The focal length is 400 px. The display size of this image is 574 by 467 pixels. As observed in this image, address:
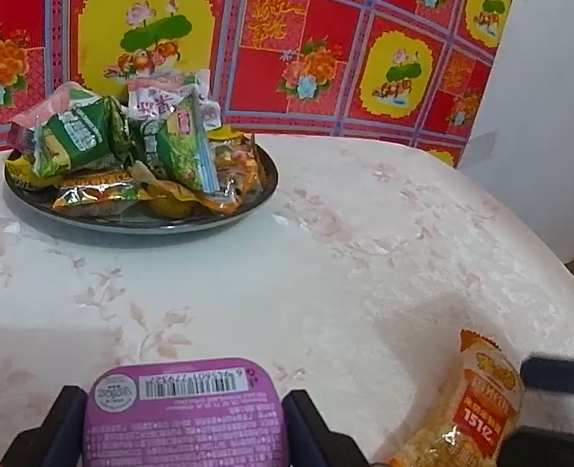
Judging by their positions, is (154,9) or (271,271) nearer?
(271,271)

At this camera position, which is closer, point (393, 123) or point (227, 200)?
point (227, 200)

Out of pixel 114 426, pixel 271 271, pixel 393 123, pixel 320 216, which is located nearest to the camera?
pixel 114 426

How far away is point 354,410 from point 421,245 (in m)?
0.152

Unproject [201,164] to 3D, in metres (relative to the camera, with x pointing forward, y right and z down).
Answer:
(0.198, -0.043, -0.036)

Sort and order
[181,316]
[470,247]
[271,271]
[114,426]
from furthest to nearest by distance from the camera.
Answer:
[470,247], [271,271], [181,316], [114,426]

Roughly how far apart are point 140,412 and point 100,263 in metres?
0.100

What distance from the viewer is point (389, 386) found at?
16.2cm

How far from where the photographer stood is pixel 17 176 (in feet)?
0.580

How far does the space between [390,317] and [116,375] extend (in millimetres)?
143

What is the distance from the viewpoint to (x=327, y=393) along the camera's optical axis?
15.0 cm

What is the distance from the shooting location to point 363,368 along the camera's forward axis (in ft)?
0.546

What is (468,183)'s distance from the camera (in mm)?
390

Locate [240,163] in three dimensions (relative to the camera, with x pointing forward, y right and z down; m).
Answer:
(0.227, -0.026, -0.041)

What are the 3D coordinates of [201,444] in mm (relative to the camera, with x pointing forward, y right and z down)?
(93, -21, 56)

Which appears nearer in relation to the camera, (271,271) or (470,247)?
(271,271)

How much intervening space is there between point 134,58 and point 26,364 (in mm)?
260

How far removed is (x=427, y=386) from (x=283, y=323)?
76 mm

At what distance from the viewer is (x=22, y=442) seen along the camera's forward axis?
68 mm

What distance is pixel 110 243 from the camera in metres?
0.188

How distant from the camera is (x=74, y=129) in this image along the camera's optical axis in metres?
0.171

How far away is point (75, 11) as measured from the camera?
0.774 feet

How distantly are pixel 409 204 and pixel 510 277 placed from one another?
0.101 m
